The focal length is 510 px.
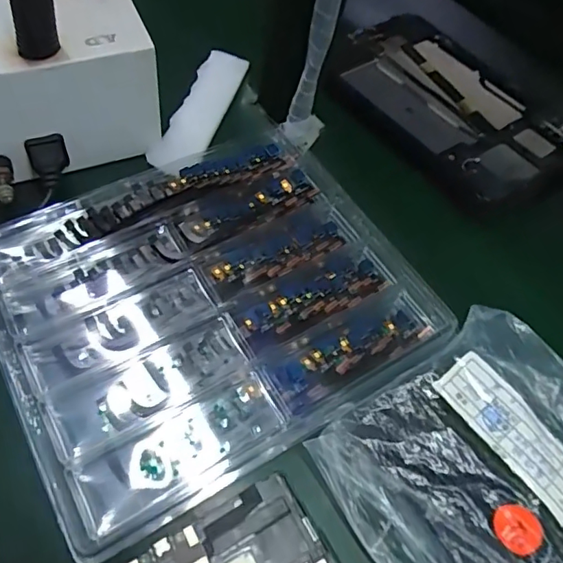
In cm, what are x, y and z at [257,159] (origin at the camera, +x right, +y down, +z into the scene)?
(-2.1, -10.0, 40.8)

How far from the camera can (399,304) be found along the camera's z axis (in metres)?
0.370

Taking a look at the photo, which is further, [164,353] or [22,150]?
[22,150]

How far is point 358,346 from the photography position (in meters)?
0.354

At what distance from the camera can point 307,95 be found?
16.19 inches

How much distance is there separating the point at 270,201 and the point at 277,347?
0.402 feet

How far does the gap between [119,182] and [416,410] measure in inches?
10.16

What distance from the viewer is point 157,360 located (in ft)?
1.029

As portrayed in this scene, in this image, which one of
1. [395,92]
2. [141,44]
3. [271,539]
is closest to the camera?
[271,539]

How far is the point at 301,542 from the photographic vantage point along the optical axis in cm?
27.0

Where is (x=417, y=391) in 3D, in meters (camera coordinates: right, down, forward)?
(0.082, 0.067, 0.329)

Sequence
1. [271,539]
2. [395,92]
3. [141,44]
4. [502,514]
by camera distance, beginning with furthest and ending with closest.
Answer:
[395,92] → [141,44] → [502,514] → [271,539]

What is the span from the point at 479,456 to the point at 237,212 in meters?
0.226

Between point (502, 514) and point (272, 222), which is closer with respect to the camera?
point (502, 514)

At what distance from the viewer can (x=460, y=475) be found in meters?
0.316

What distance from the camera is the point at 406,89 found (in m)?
0.495

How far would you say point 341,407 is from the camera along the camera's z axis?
325mm

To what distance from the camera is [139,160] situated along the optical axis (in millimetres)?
429

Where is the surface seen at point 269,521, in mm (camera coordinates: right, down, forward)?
(-8, 126, 274)

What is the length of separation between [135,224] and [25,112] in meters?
0.115

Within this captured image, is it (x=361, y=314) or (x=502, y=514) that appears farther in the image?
(x=361, y=314)

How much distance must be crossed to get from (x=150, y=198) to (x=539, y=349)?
0.289 m

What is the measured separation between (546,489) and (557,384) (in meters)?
0.078
